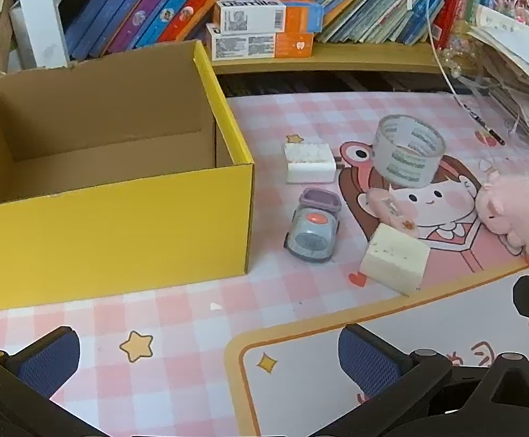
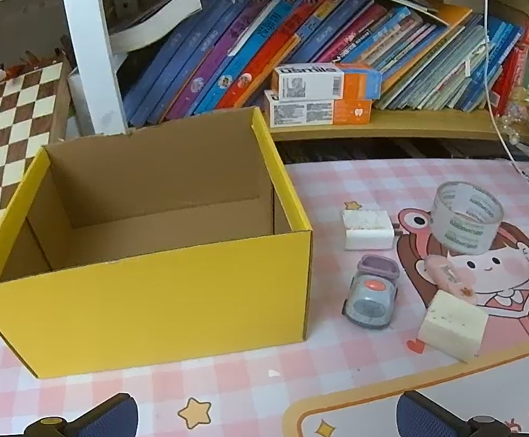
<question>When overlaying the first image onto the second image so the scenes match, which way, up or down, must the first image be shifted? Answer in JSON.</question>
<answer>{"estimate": "down"}</answer>
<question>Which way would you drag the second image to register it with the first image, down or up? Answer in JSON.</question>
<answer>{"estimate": "up"}</answer>
